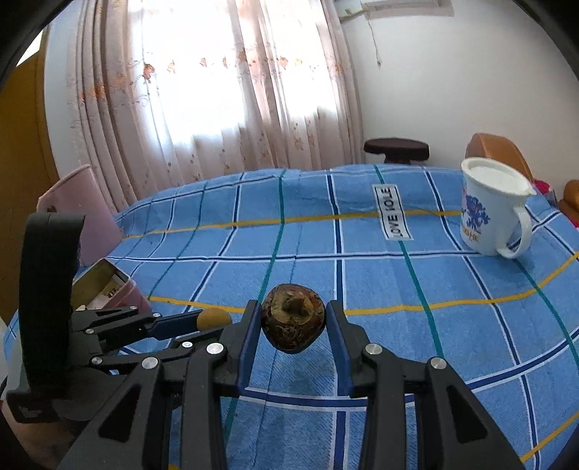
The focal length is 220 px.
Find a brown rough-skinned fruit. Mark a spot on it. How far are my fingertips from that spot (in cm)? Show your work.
Where the fingertips would meet: pixel (293, 310), depth ≈ 12.9 cm
Brown rough-skinned fruit: pixel (293, 322), depth ≈ 11.2 cm
Forward = object depth - fingertip depth = 11.2 - 12.9 = -1.7 cm
Right of the fingertips ≈ 0.0 cm
Down from the fingertips ≈ 0.2 cm
Total distance = √(forward² + right² + down²) = √((-1.7)² + 0.0² + 0.2²) = 1.7 cm
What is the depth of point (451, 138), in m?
1.550
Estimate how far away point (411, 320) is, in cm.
15.5
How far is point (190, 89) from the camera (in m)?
0.891
